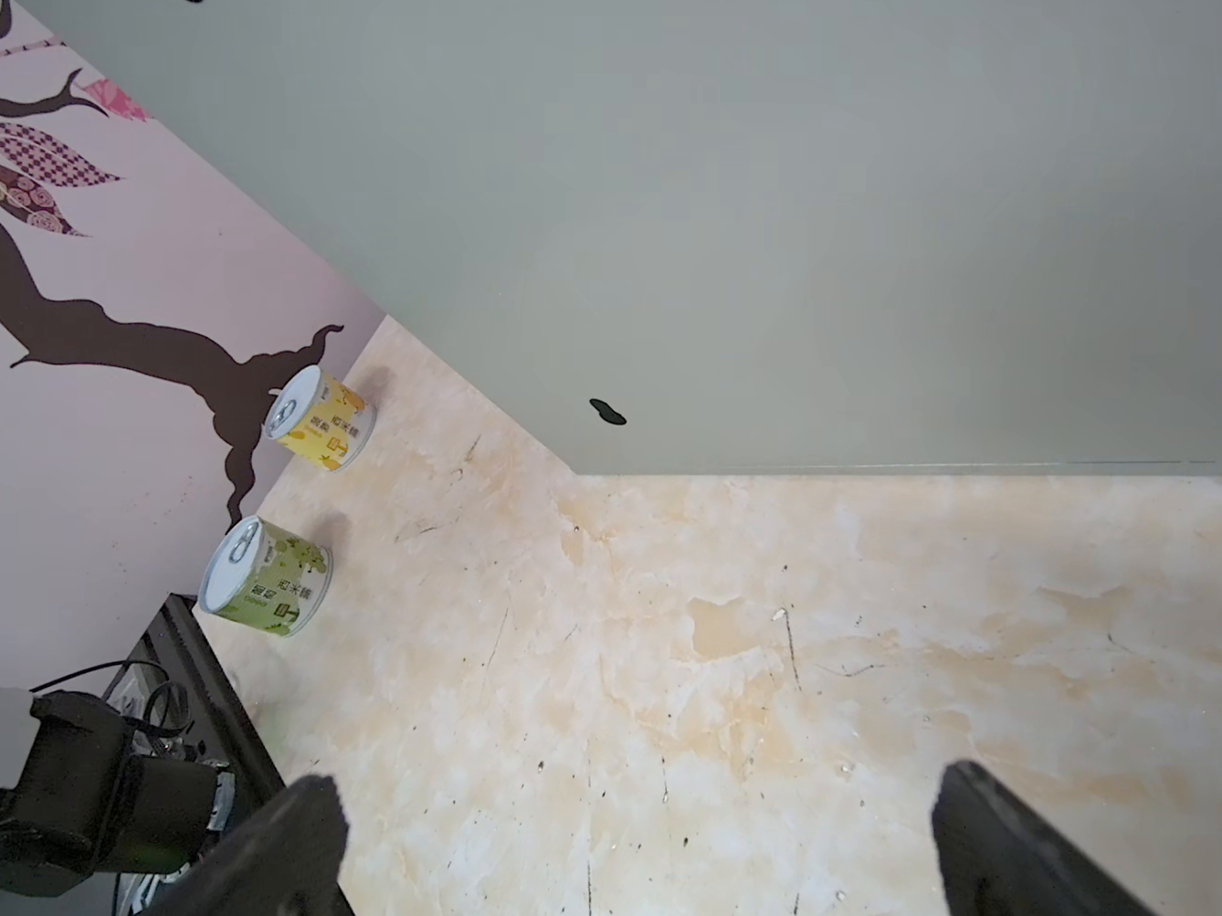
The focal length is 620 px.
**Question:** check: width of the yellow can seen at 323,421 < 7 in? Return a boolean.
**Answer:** true

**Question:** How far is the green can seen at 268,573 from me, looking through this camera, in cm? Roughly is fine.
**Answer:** approximately 47 cm

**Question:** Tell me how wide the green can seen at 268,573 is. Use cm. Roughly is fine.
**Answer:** approximately 9 cm

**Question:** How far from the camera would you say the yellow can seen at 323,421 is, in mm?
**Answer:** approximately 555 mm

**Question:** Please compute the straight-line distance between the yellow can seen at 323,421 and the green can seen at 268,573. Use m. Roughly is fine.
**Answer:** approximately 0.14 m

